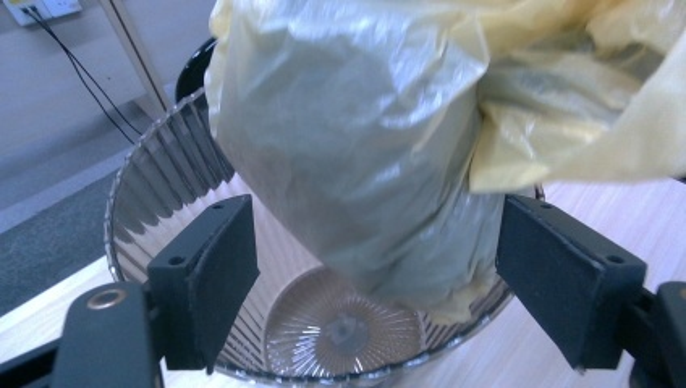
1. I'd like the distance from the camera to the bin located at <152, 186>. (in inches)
roughly 7 in
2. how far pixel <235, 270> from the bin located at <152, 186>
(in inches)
roughly 5 in
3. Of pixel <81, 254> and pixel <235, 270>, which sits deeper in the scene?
pixel <81, 254>
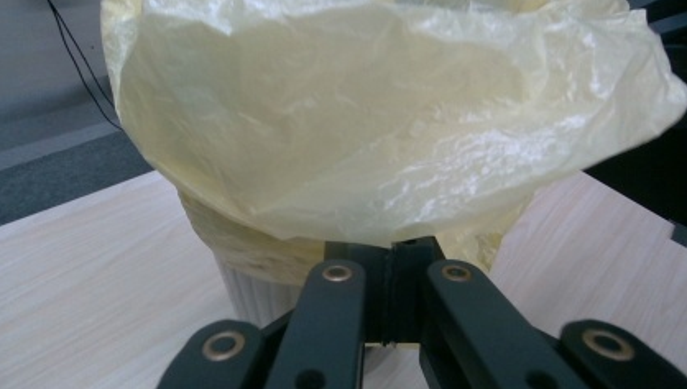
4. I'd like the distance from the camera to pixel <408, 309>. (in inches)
roughly 3 in
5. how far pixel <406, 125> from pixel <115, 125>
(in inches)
roughly 66 in
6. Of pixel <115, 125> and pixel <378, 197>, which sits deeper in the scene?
pixel <115, 125>
